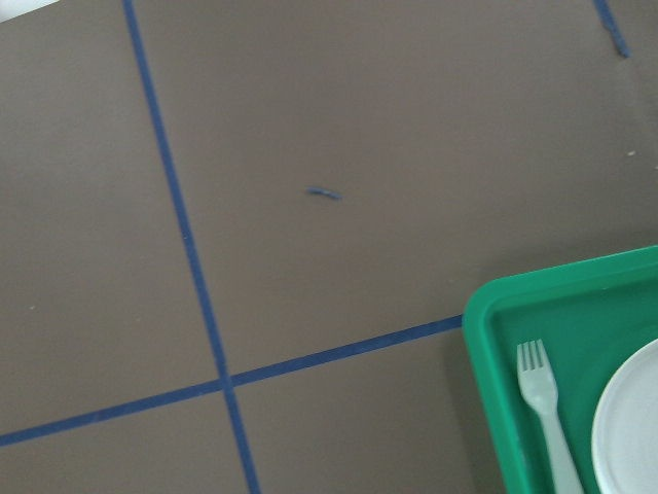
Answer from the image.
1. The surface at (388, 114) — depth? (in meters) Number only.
0.409
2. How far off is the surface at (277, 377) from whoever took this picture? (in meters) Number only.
0.395
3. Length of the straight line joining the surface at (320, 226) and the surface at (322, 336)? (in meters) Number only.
0.091
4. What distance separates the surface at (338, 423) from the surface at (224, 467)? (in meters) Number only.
0.102
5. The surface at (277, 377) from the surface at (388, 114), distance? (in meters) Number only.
0.240
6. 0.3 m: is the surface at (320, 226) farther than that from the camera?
yes
